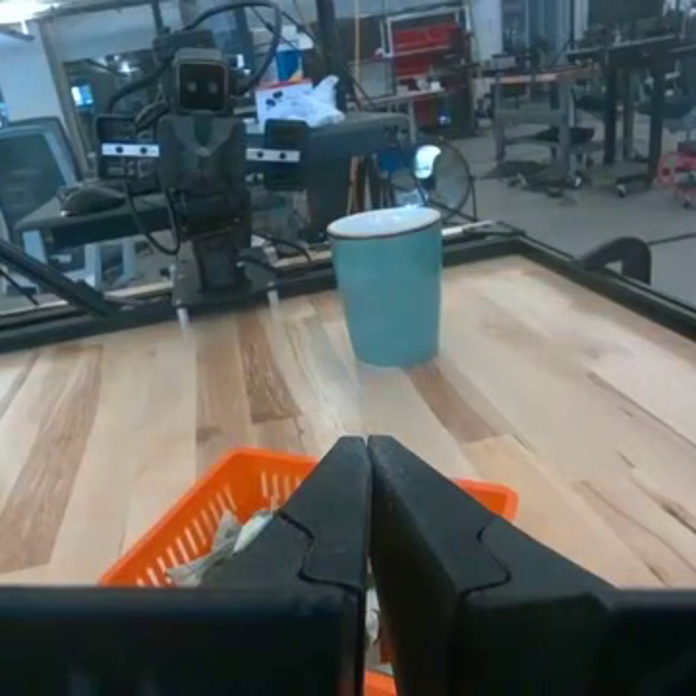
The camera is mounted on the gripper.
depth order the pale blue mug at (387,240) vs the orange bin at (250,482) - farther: the pale blue mug
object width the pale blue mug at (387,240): 82 millimetres
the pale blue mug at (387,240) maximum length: 134 millimetres
